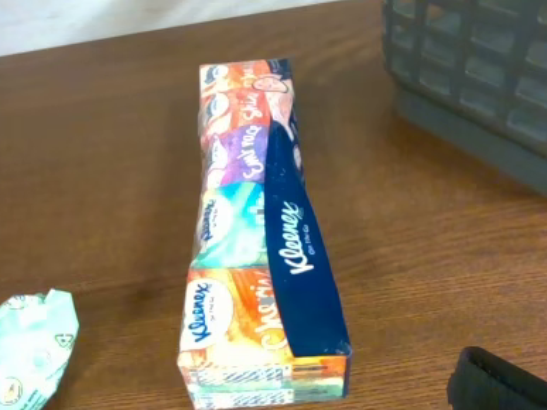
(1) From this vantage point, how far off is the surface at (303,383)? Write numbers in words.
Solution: twenty-one centimetres
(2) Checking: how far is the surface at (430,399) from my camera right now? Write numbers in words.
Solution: nine centimetres
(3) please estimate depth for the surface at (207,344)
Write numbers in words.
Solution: twenty centimetres
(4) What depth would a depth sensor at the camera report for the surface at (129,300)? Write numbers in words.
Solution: twenty-eight centimetres
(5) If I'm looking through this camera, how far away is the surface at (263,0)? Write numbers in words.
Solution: fifty-eight centimetres
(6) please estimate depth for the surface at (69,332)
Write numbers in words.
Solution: twenty-three centimetres
